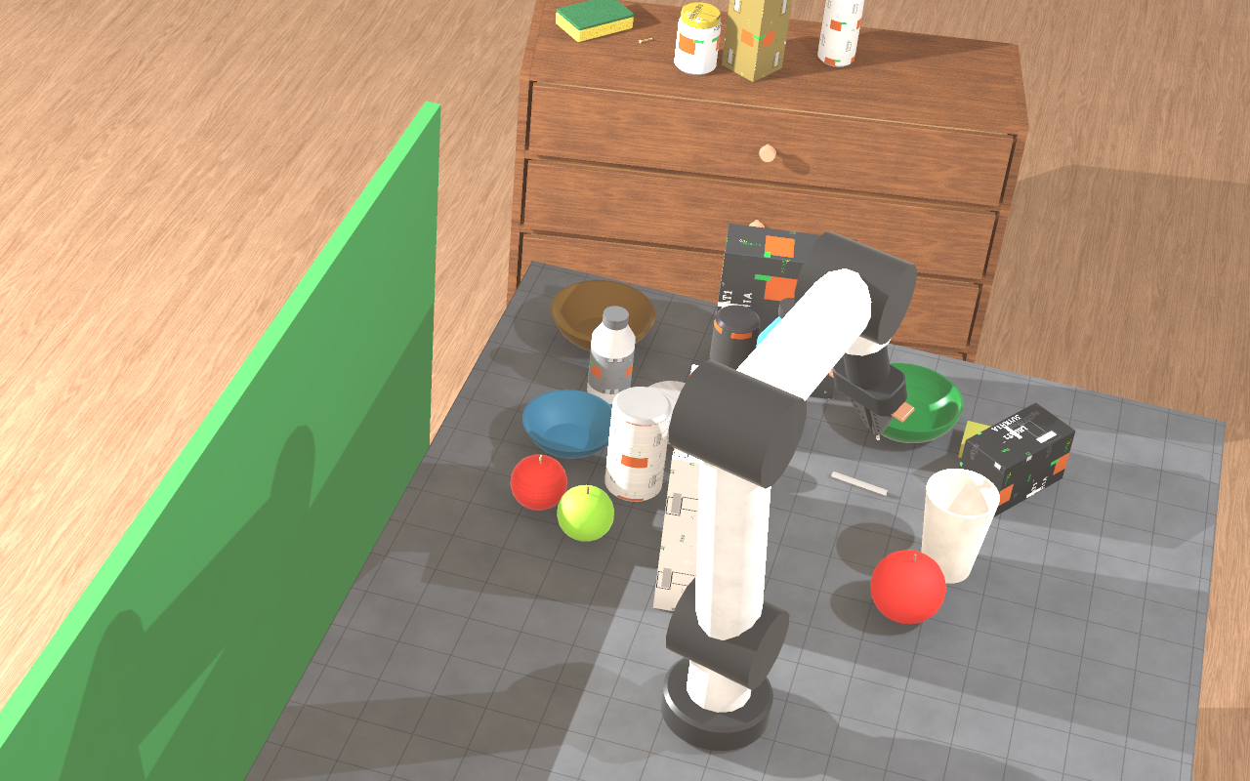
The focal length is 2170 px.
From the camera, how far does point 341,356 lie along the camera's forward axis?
8.388ft

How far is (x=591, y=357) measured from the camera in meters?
2.574

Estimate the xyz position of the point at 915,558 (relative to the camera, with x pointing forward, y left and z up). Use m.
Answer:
(2.309, -0.310, -0.180)

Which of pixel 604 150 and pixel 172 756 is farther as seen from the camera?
pixel 604 150

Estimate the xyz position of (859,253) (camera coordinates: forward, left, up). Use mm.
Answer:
(2127, -231, 135)

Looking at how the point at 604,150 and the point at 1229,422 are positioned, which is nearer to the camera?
the point at 604,150

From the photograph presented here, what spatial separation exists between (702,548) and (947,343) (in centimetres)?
181.1

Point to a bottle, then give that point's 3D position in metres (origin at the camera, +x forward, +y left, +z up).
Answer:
[611,355], at (2.549, 0.016, 0.041)

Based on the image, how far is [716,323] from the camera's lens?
2.524m

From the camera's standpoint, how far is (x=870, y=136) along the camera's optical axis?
350.7 centimetres

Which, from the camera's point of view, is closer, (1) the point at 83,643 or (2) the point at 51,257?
(1) the point at 83,643

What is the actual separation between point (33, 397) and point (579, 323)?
5.260ft

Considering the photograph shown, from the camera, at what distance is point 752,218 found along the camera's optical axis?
3624mm

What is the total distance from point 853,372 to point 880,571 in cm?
23.0

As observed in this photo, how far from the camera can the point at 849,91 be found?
3.531 metres

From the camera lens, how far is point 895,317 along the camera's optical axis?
7.056ft

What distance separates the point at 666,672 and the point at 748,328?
0.456 m

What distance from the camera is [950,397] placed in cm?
261.2

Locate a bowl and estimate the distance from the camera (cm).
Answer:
(568, 423), 255.5 cm
